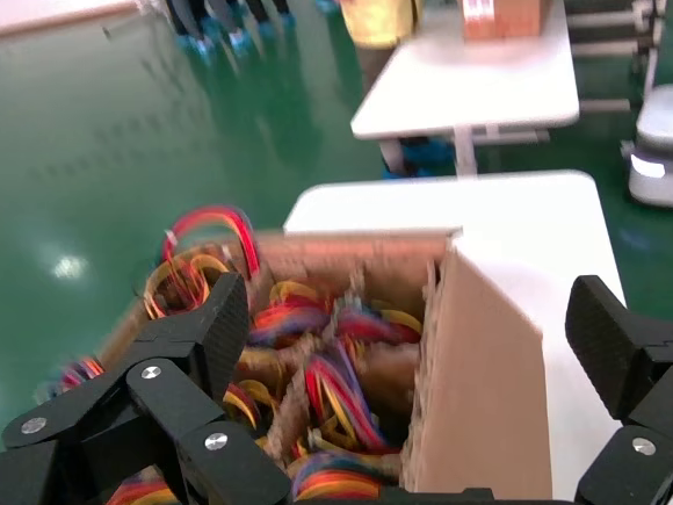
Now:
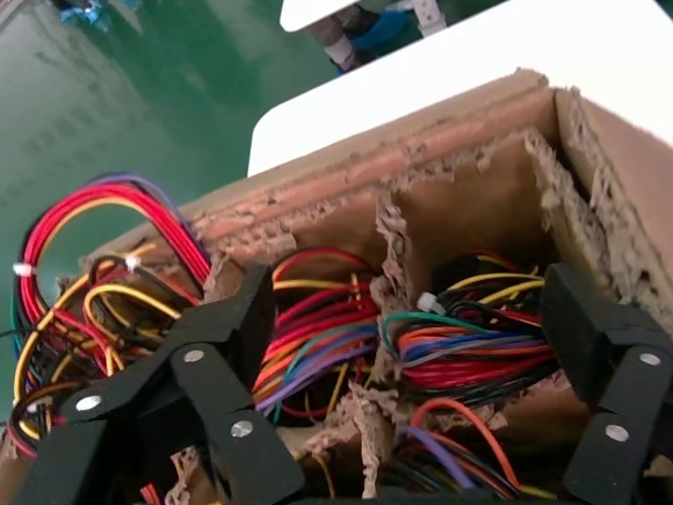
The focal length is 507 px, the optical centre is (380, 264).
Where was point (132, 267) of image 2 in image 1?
[225, 253]
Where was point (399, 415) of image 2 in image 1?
[322, 349]
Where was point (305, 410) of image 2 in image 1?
[281, 343]
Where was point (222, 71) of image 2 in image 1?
[290, 132]
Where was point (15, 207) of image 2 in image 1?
[68, 176]
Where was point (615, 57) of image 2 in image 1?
[560, 239]
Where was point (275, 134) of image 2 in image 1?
[314, 204]
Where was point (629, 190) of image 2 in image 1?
[445, 291]
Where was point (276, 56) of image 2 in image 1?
[339, 137]
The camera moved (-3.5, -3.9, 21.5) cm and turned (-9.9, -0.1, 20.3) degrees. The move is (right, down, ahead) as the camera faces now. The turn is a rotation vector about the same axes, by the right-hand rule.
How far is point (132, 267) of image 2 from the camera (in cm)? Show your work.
Match in image 1: (225, 253)
Lens distortion: small
Without the rotation = (225, 253) rotated by (9.9, 0.1, -20.3) degrees = (215, 221)
Disparity in x = 215 − 132 = 83 px
Pixels from centre = 215 − 380 = -165 px
Depth = (focal length × move right − pixels from centre × move ahead) ÷ disparity = (507 × (-3.5) − (-165) × 21.5) ÷ 83 = (-1774.5 − (-3547.5)) ÷ 83 = 1773 ÷ 83 = 21.4 cm
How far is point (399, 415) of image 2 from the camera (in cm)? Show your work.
Match in image 1: (322, 349)
Lens distortion: small
Without the rotation = (322, 349) rotated by (9.9, 0.1, -20.3) degrees = (341, 277)
Disparity in y = 277 − 415 = -138 px
Pixels from centre = 277 − 264 = 13 px
Depth = (focal length × move down − pixels from centre × move ahead) ÷ disparity = (507 × (-3.9) − 13 × 21.5) ÷ (-138) = (-1977.3 − 279.5) ÷ (-138) = -2256.8 ÷ (-138) = 16.4 cm
